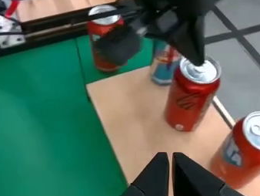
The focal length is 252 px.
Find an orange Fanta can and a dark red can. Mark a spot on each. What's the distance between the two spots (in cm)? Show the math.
Orange Fanta can: at (254, 148), depth ≈ 27.7 cm
Dark red can: at (192, 95), depth ≈ 33.2 cm
Gap across the image ≈ 8.8 cm
Depth gap = 33.2 - 27.7 = 5.5 cm
Distance = √(gap across the image² + depth gap²) = √(8.8² + 5.5²) = 10.4 cm
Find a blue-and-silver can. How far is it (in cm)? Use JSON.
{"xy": [164, 65], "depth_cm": 42.0}
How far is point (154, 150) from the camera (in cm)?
39.9
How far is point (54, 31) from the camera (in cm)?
56.8
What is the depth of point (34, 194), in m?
0.392
